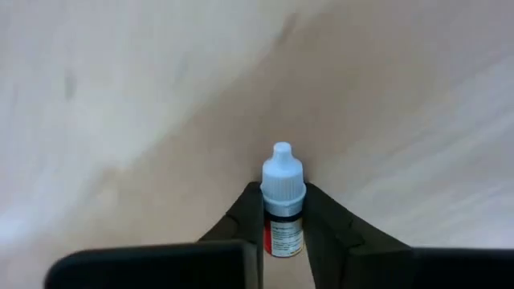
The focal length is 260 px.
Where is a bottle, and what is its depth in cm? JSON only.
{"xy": [283, 185], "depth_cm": 8.9}
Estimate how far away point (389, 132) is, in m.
0.087
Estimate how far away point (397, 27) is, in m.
0.073
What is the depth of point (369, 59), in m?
0.077
